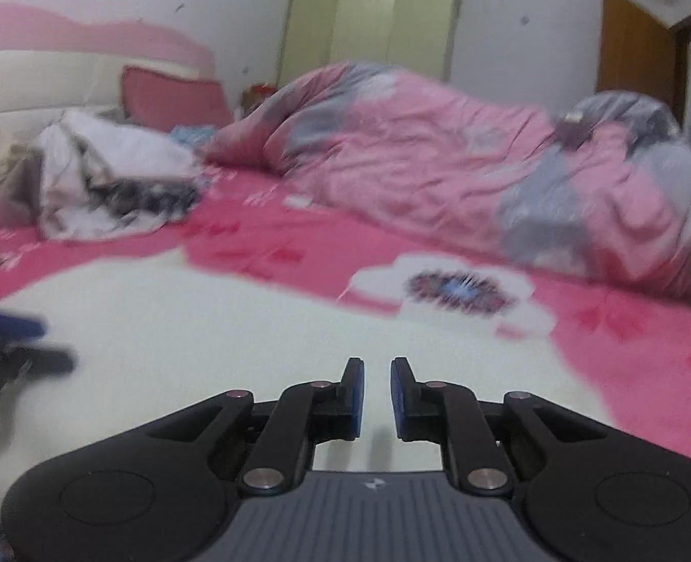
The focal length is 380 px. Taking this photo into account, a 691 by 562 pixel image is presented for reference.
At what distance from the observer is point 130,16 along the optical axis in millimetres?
1043

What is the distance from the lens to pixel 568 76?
6.309 feet

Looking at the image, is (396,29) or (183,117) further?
(396,29)

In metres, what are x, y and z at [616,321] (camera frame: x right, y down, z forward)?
(0.353, 0.055, 0.405)

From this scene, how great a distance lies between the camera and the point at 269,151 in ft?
3.531

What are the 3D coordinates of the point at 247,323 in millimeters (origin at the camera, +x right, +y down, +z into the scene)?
(-68, 29, 257)

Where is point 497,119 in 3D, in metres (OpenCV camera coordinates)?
(0.373, -0.405, 0.839)

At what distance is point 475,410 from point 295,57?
2.518 metres

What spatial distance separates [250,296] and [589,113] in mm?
817

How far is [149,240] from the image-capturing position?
50.0 centimetres

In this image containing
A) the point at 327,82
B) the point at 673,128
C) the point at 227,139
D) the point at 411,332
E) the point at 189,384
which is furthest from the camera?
the point at 227,139

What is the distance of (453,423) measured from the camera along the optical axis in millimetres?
74

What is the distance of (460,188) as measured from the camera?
632 millimetres

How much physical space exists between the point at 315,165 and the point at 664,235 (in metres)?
0.768

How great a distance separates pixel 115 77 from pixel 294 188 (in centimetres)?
87.9

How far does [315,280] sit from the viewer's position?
1.462 ft

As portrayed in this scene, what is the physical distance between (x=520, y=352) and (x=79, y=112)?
2.548 ft

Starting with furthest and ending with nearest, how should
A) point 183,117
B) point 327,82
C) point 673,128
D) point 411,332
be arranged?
1. point 183,117
2. point 327,82
3. point 673,128
4. point 411,332

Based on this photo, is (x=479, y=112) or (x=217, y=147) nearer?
(x=479, y=112)

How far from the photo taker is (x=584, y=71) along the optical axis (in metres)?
1.862

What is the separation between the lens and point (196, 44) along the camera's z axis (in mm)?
1402

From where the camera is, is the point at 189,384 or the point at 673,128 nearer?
the point at 189,384

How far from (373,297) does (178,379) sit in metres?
0.256
